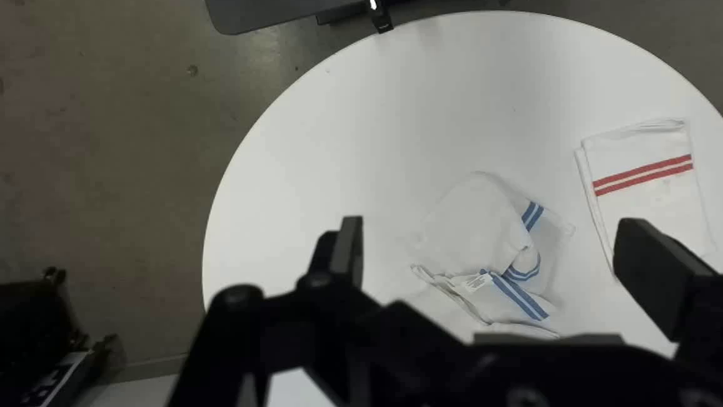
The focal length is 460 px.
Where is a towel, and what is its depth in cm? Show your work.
Position in the image: (635, 160)
Edge pixels: (590, 207), (697, 183)
Apparent size = √((697 − 590)² + (207 − 183)²) = 110 px
True size ≈ 15.7 cm
Depth = focal length × true size ÷ apparent size = 460 × 15.7 ÷ 110 = 65.7 cm
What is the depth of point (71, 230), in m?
1.77
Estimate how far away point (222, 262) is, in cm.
76.7
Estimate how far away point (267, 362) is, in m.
0.11
